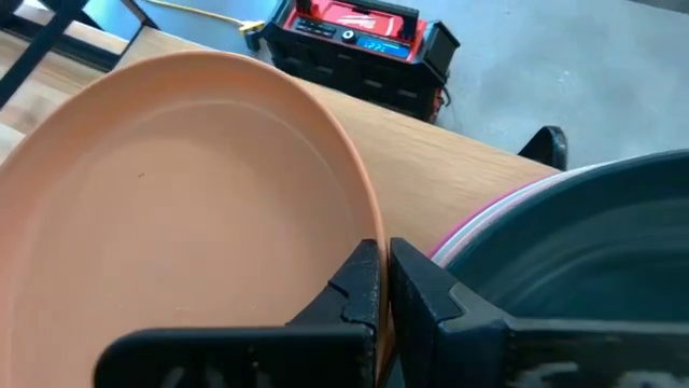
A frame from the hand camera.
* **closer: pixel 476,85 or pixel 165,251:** Pixel 165,251
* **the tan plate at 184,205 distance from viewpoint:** 14.9 cm
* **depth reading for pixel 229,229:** 14.3 cm
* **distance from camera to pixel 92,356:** 13.9 cm
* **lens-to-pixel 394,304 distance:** 9.1 cm
